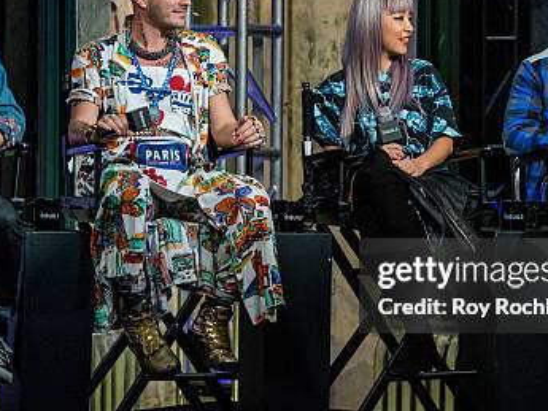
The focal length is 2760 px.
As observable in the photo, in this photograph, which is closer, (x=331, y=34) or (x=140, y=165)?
(x=140, y=165)

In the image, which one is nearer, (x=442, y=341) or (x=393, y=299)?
(x=393, y=299)

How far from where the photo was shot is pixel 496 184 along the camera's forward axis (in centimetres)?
1059

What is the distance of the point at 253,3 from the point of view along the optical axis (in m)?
10.8

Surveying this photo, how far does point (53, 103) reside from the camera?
10.2 m

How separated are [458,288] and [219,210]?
1.01 meters

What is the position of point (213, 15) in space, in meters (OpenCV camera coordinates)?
(-0.24, -0.75, 10.80)

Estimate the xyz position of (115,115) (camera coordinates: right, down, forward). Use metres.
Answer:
(-0.45, -0.26, 7.83)

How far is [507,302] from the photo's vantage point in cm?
833

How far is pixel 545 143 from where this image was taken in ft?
28.4

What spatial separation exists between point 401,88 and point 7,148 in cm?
153

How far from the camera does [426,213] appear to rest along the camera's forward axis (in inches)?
330

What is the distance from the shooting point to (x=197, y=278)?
7838 mm

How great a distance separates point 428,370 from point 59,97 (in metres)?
2.24

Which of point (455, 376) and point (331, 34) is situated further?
point (331, 34)

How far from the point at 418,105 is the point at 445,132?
0.13 meters

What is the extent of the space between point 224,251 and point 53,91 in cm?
258

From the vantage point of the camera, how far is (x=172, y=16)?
26.9 feet

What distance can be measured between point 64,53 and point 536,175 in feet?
7.19

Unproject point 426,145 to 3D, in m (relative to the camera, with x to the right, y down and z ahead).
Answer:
(0.49, -0.19, 8.86)

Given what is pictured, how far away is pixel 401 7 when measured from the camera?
8.82 meters
